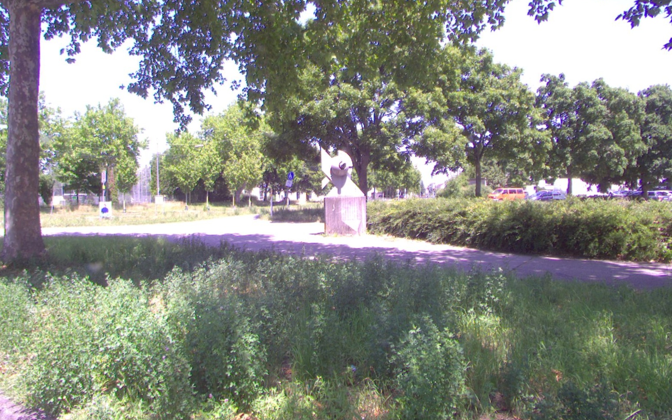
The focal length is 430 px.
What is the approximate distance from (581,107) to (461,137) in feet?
37.3

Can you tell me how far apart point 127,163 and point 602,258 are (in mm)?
44009

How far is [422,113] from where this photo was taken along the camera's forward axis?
21.9 metres

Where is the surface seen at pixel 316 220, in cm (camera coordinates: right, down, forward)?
(-120, 58, 2493)

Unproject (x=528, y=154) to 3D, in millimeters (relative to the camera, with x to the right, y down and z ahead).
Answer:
(11973, -3350, 27526)

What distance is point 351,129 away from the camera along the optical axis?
2786 centimetres

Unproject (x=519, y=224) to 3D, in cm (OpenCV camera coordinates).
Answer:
(447, 34, 1076)

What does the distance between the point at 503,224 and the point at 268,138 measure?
17.0 meters

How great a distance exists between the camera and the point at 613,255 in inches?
387

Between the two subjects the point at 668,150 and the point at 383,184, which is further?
the point at 383,184

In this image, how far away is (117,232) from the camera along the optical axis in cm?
1965

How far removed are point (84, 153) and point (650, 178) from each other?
62161 mm

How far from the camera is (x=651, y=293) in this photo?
242 inches

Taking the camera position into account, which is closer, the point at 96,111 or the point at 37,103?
the point at 37,103

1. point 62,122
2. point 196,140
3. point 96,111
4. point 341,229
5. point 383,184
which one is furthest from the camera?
point 383,184

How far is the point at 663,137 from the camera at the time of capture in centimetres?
3347

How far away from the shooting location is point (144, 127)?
57.2 metres

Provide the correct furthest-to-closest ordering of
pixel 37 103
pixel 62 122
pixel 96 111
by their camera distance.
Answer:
pixel 96 111, pixel 62 122, pixel 37 103

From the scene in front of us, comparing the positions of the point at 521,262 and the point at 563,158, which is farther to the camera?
the point at 563,158

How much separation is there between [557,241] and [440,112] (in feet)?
44.1

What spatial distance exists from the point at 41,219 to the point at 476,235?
10.5m

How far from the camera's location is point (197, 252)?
30.8 feet

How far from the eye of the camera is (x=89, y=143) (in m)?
51.8
